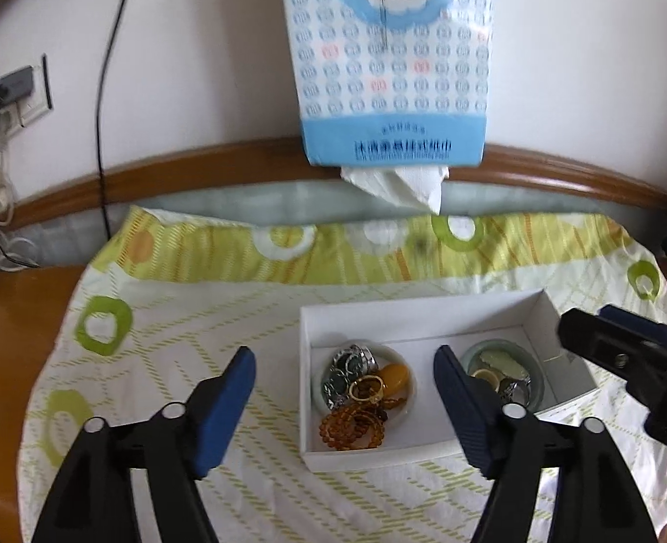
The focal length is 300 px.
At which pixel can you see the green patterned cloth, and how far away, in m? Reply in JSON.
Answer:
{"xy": [173, 331], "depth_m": 0.221}

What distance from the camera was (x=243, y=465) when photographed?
0.484 ft

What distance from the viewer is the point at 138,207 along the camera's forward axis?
0.276m

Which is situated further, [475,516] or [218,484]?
[218,484]

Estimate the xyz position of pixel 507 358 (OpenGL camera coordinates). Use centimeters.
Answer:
(12.6, -6.3, -18.7)

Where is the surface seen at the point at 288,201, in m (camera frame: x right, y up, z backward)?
(-0.048, 0.075, -0.316)

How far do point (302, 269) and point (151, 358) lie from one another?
0.158 meters

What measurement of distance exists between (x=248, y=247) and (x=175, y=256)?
82 mm

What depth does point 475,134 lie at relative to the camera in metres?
0.201

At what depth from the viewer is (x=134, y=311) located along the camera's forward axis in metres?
0.233

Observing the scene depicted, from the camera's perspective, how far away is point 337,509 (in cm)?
12.8

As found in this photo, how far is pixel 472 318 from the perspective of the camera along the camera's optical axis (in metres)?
0.204

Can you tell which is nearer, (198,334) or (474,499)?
(474,499)

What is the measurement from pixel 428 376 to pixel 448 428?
4.1cm

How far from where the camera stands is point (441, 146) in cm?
21.3

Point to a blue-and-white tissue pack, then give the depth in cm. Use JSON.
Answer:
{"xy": [388, 62], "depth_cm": 17.1}

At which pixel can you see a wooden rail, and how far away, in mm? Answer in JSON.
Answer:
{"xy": [197, 175], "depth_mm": 270}

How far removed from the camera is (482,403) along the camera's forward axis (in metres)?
0.074

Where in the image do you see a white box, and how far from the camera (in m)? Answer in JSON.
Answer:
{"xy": [422, 311], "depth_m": 0.196}

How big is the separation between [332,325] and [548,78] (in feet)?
1.157

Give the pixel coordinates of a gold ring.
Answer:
[367,388]

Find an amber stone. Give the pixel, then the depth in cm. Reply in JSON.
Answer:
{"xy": [395, 375], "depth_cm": 18.1}

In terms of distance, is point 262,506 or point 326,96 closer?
point 262,506
